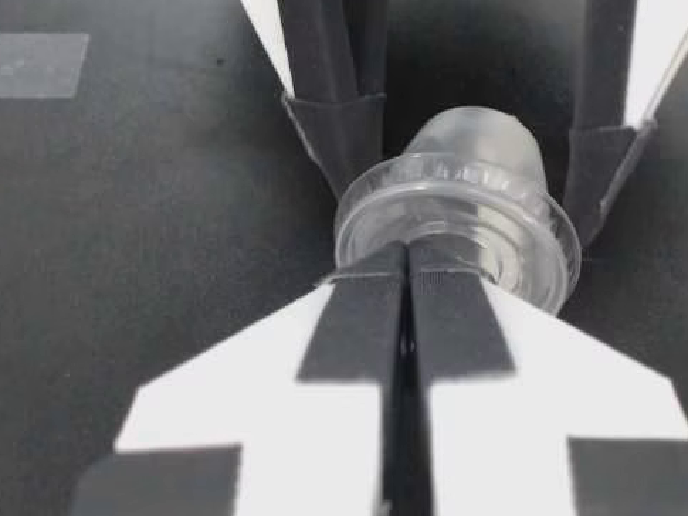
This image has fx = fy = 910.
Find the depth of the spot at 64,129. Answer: 20.5 cm
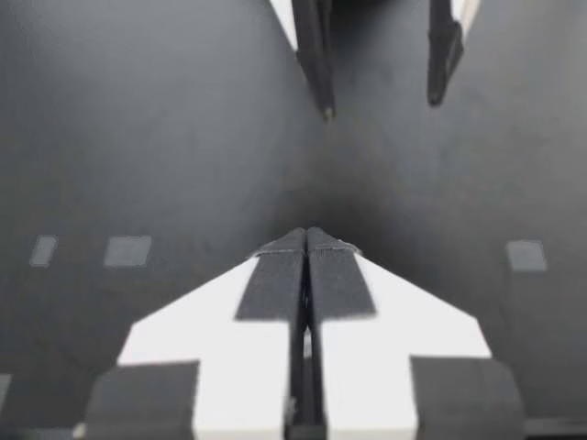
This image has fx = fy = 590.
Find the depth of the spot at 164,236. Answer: 31.5 cm
